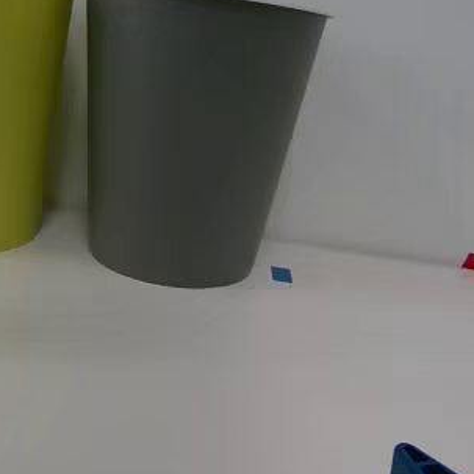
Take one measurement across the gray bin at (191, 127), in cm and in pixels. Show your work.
Physical size ≈ 16.7 cm
Edges: (89, 125), (285, 153)
Size in the image = √((285 - 89)² + (153 - 125)²) = 198 px
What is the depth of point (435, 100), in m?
0.617
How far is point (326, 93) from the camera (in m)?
0.618
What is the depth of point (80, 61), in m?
0.596
